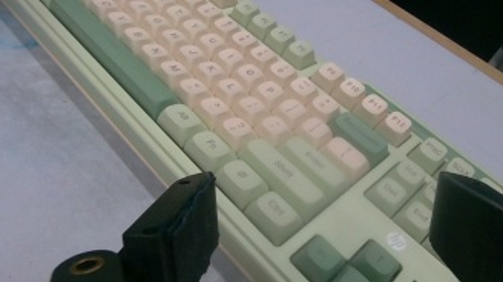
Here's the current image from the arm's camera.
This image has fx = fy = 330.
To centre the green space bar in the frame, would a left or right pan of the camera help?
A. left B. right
A.
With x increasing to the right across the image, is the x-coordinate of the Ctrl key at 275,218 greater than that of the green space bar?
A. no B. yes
B.
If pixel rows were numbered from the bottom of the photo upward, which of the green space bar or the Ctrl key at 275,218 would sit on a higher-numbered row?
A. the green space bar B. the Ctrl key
A.
